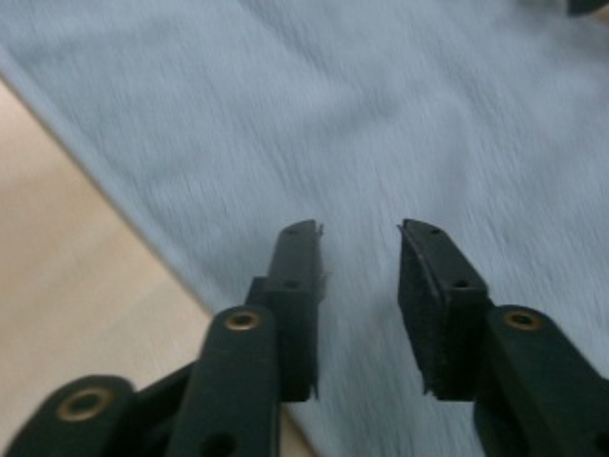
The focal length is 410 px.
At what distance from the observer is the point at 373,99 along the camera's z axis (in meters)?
0.185

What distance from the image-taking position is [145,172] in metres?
0.126

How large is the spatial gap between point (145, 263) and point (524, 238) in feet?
0.482

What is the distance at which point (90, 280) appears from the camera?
0.395 feet

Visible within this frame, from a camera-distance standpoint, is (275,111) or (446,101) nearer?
(275,111)

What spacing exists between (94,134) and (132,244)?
0.129 feet

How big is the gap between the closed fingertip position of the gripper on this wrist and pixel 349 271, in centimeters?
1.5

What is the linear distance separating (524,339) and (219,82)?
0.481 feet

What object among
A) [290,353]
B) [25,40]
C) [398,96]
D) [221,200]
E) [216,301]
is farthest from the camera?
[398,96]

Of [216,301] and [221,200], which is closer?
[216,301]

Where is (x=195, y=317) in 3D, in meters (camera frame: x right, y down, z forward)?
(-0.031, 0.025, 0.119)

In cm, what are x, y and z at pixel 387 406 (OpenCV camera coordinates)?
(2.0, 4.2, 9.7)

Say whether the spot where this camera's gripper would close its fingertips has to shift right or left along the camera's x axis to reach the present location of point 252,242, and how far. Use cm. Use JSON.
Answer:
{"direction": "left", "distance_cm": 2.9}

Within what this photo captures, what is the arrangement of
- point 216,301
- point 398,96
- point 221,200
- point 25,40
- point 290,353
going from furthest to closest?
point 398,96, point 25,40, point 221,200, point 216,301, point 290,353

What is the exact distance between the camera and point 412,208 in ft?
0.528

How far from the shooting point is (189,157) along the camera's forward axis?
13.7cm

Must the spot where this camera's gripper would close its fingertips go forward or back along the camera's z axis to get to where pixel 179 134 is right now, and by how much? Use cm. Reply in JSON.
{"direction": "forward", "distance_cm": 3.1}

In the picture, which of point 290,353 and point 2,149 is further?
point 2,149

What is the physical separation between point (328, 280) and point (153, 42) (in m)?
0.124

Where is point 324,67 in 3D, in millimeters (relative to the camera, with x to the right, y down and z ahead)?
(9, -73, 186)

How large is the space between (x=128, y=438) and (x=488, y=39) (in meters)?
0.265

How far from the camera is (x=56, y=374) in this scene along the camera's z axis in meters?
0.106

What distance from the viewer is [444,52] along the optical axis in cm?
21.8

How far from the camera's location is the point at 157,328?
0.385ft

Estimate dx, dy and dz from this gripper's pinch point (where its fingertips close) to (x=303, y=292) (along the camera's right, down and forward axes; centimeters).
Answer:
(-1.4, 0.4, -3.6)

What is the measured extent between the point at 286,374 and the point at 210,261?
0.045m

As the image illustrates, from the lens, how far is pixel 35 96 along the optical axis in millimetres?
145
